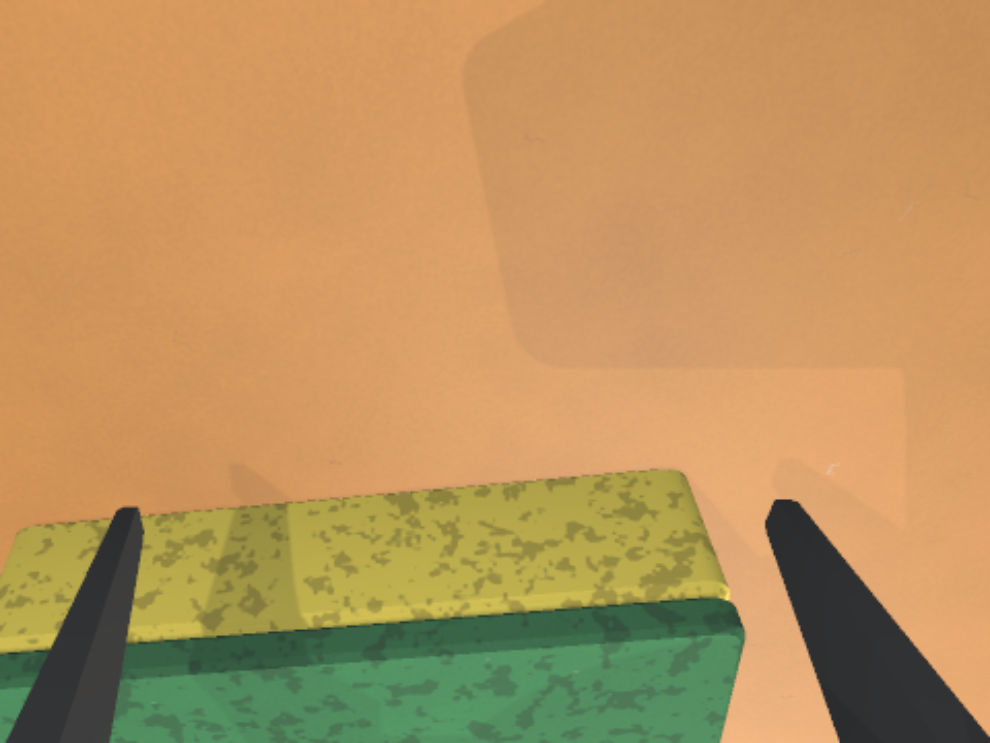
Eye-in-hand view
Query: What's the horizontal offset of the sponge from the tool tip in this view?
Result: Left by 0.008 meters.
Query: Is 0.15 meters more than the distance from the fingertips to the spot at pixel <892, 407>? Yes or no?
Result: Yes.
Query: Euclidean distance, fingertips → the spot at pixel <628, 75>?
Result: Approx. 0.058 meters.
